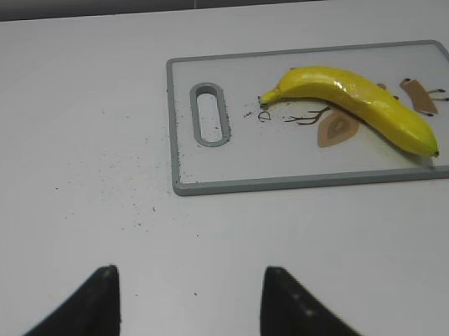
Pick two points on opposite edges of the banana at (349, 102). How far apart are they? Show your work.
Actual size ≈ 16.3 cm
Edges: (281, 80), (430, 128)
Size in the image = √((430 - 281)² + (128 - 80)²) = 157 px
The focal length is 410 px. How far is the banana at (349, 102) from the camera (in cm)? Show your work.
Depth = focal length × actual size / size in the image = 410 × 16.3 / 157 = 42.6 cm
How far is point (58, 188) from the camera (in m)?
0.436
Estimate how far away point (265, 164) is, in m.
0.430
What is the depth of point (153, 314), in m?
0.343
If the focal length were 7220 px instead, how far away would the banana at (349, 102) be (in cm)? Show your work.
Depth = focal length × actual size / size in the image = 7220 × 16.3 / 157 = 749.6 cm
